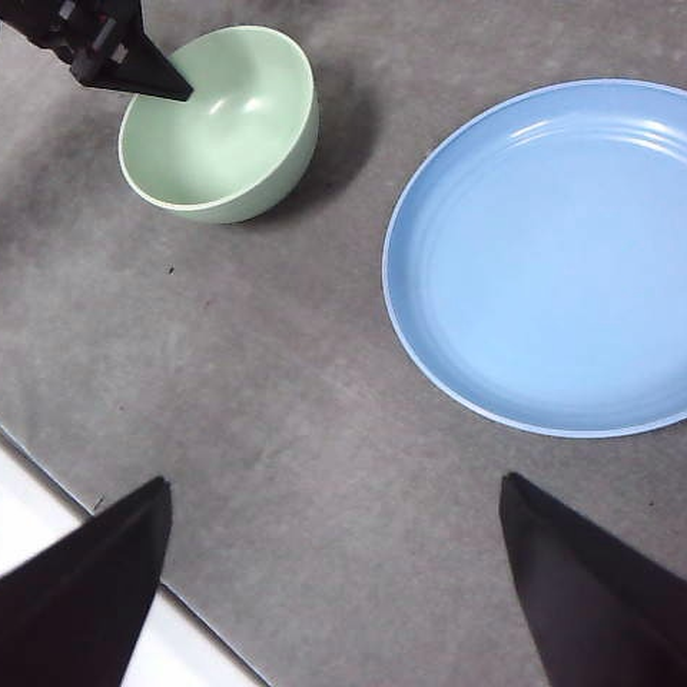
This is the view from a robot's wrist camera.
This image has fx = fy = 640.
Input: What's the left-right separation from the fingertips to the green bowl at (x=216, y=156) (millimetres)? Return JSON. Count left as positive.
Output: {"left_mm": 84}
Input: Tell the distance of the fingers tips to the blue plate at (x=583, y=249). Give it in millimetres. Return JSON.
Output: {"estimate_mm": 275}
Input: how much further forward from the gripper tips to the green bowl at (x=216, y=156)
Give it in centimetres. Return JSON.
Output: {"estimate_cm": 37.5}
